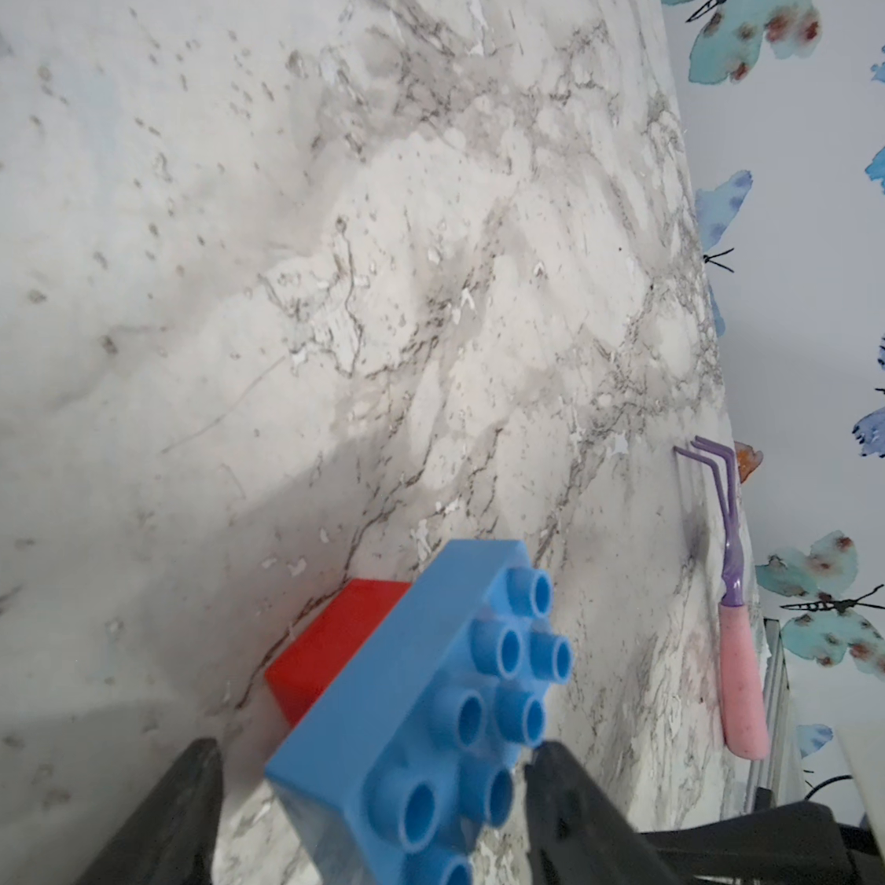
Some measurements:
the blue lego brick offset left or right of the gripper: right 0.2cm
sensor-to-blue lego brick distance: 7.6cm
